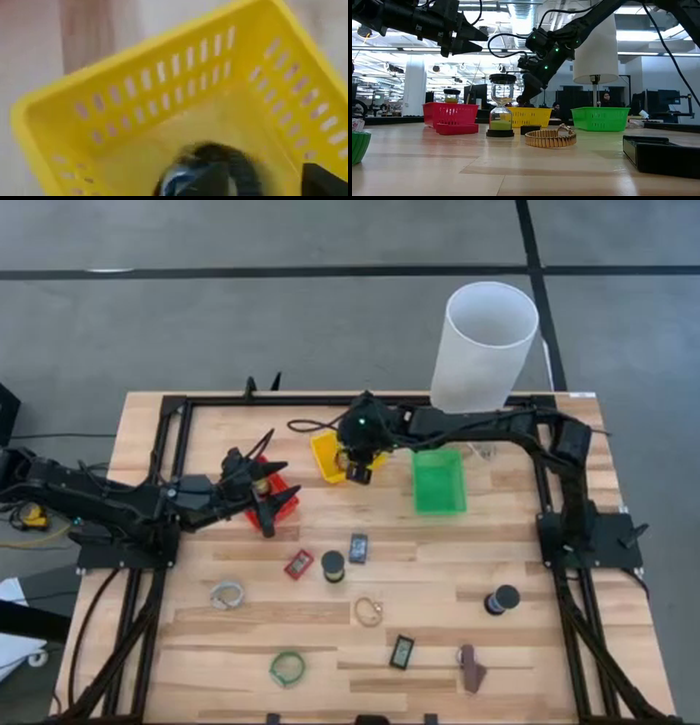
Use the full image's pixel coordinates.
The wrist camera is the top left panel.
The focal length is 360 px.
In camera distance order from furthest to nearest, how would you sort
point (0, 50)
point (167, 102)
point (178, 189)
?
point (0, 50) > point (167, 102) > point (178, 189)

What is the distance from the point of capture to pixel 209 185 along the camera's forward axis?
8.7cm

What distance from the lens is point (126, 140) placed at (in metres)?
0.182

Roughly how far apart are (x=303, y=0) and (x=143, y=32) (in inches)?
3.96

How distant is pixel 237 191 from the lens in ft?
0.460

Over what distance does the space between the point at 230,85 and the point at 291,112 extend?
37 millimetres

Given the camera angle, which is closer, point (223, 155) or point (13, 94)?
point (223, 155)

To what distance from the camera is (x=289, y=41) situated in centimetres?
15.1

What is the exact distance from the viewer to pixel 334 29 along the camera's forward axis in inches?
8.40

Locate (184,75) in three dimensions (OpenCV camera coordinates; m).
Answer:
(0.005, -0.010, 0.166)

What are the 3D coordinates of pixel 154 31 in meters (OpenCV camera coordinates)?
(-0.010, -0.037, 0.210)

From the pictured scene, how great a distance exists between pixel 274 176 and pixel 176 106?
0.060 meters

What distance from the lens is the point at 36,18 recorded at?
0.690ft

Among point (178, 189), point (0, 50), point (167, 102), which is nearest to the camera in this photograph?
point (178, 189)

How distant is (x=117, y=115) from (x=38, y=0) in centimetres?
9.4

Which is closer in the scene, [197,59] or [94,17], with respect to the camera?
[197,59]

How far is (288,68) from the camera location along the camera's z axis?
0.159 m

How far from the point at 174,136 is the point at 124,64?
5.7 centimetres

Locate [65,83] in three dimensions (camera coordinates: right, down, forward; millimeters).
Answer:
(-37, -5, 135)

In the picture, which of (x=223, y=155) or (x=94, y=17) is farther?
(x=94, y=17)

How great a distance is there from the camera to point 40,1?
21.4 cm

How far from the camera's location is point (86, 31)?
0.208 m

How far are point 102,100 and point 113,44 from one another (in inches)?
2.54
